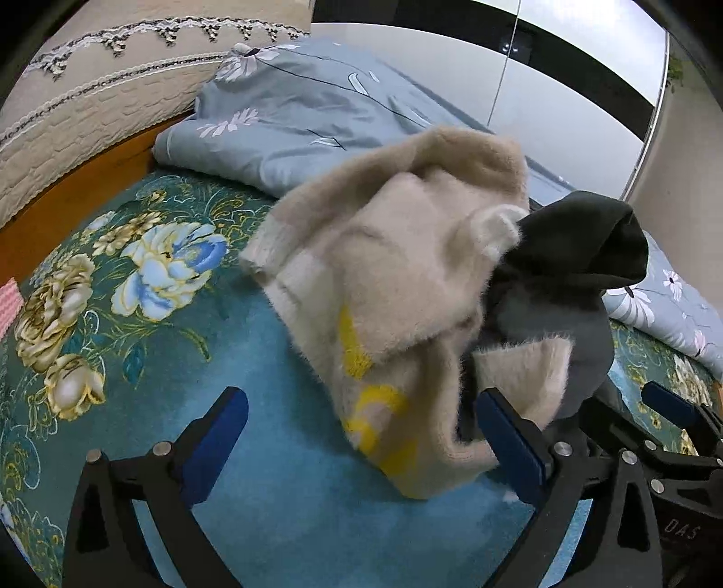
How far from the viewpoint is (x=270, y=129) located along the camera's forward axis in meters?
0.47

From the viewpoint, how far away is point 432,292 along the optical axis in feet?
0.56

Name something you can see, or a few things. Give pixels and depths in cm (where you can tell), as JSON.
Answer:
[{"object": "padded beige headboard", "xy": [91, 104]}, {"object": "dark grey hooded garment", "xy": [583, 281], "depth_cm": 19.6}, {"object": "teal floral bedspread", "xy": [136, 294], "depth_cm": 27.3}, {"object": "fuzzy beige sweater", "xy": [407, 281], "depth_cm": 17.0}]

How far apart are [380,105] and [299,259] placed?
0.46 meters

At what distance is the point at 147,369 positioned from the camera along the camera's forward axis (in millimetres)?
217

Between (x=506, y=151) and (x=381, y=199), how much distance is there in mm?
206

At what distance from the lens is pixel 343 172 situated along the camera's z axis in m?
0.27

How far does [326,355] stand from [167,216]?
1.284 ft

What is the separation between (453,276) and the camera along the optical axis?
19.7cm

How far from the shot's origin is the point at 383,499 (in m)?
0.18

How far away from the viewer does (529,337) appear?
18.7cm

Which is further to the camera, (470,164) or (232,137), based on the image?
(232,137)

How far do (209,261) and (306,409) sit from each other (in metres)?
0.24

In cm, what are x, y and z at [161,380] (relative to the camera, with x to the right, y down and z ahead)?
(-19.4, 6.8, 21.4)

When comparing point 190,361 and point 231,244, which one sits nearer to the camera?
point 190,361

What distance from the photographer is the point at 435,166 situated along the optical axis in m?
0.32

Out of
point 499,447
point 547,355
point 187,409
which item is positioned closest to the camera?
point 499,447

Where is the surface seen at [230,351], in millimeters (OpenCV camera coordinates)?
(-127, 41, 250)
